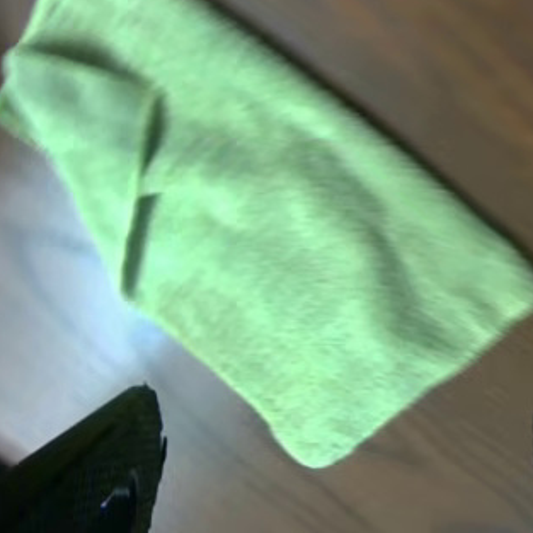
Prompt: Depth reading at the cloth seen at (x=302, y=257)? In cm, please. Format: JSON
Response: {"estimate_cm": 31.5}

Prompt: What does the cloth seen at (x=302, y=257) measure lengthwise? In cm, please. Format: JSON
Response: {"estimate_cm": 30.9}

